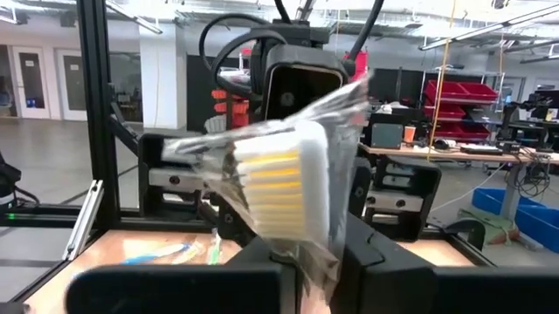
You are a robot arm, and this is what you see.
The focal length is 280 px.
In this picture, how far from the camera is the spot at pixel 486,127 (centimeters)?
391.7 centimeters.
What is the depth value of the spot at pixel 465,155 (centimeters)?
216.8 centimeters.
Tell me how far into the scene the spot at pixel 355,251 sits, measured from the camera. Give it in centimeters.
6.4 centimeters.
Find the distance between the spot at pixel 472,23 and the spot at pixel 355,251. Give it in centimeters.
578.1 centimeters.
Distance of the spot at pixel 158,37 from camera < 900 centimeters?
Yes.
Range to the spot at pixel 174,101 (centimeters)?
485.2 centimeters.
